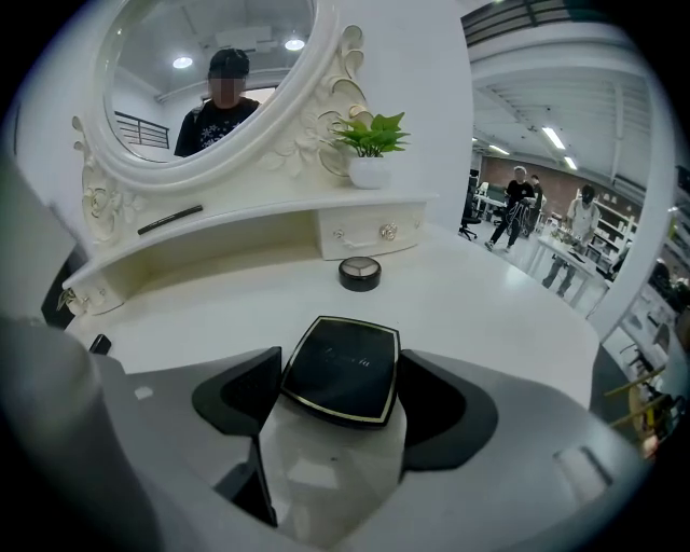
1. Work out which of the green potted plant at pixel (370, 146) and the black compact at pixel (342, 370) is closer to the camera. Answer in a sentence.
Of the green potted plant at pixel (370, 146) and the black compact at pixel (342, 370), the camera is closer to the black compact.
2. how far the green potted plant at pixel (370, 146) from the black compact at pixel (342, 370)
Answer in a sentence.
The 3D distance between the green potted plant at pixel (370, 146) and the black compact at pixel (342, 370) comes to 26.7cm.
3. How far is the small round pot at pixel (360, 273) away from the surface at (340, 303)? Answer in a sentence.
The actual distance between the small round pot at pixel (360, 273) and the surface at (340, 303) is close to 4.0cm.
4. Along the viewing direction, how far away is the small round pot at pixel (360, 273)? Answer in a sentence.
From where the picture was taken, the small round pot at pixel (360, 273) is about 17.5cm away.
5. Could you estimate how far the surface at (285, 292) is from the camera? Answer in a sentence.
The picture puts the surface at (285, 292) at a depth of 17.9cm.
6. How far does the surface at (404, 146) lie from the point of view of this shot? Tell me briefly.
The surface at (404, 146) appears at a camera distance of 27.5cm.
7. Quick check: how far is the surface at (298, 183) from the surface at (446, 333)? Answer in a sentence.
The distance of the surface at (298, 183) from the surface at (446, 333) is about 30.2cm.
